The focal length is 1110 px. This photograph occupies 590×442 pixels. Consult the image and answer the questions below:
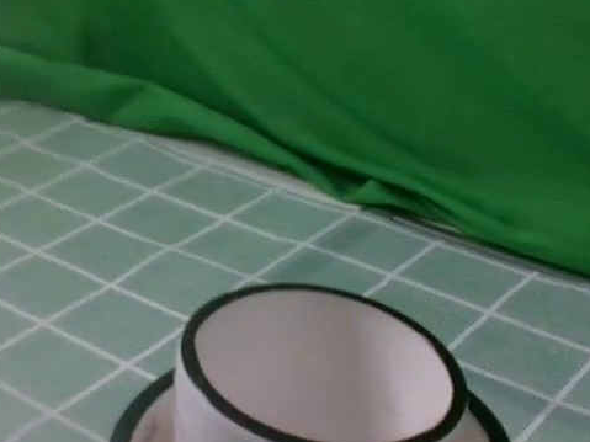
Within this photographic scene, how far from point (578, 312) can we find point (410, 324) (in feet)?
0.565

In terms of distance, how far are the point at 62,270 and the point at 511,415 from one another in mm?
208

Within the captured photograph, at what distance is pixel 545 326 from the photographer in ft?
1.508

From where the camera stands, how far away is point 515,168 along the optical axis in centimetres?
51.3

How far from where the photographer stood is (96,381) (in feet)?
1.390

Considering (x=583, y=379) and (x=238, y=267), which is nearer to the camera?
(x=583, y=379)

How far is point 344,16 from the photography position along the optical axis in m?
0.542

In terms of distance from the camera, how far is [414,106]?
53.5 centimetres

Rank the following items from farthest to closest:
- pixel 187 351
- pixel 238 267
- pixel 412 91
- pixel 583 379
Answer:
pixel 412 91, pixel 238 267, pixel 583 379, pixel 187 351

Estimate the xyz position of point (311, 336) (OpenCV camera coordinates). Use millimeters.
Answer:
(5, 34, 322)

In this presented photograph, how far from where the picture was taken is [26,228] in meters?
0.528

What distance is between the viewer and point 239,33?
1.928 feet

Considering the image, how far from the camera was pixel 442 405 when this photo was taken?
29.2 cm

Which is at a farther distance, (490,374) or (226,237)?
(226,237)

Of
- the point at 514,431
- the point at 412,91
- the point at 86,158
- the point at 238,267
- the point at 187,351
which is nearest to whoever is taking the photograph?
the point at 187,351

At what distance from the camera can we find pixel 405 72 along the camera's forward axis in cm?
53.1

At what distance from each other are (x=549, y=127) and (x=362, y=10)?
4.20 inches

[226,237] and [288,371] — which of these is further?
[226,237]

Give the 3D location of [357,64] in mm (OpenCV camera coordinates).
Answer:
(31, -76, 547)

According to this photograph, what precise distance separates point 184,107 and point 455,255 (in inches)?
7.11

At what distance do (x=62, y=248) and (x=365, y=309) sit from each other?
0.228 metres

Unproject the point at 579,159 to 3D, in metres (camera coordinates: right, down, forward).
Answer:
(0.125, -0.027, 0.492)

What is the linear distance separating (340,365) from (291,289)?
0.086 ft
